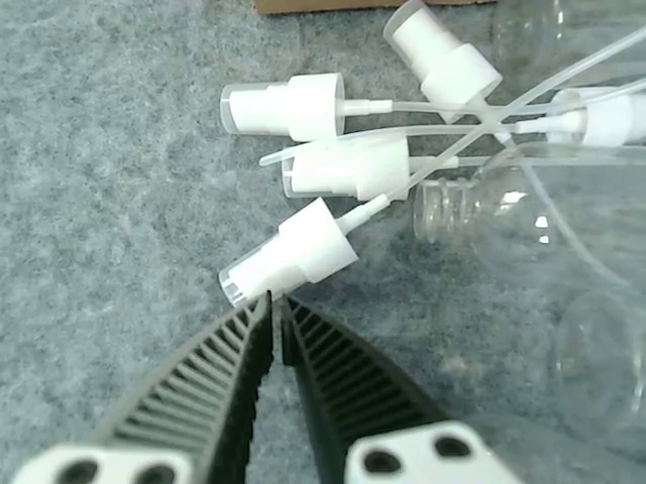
From the camera's viewpoint, the farther of the point at 325,446 and the point at 547,107 is the point at 547,107.
From the viewpoint of this photo, the point at 569,58 is 6 inches away.
A string stretched from the point at 549,415 to the point at 325,446 would measure 3 inches.
From where the picture was taken, the point at 549,415 is about 5 inches away.
From the lens, the point at 509,338 is about 6 inches away.
The distance from the camera to the point at 373,59 is 6 inches.
The depth of the point at 127,256 is 6 inches.
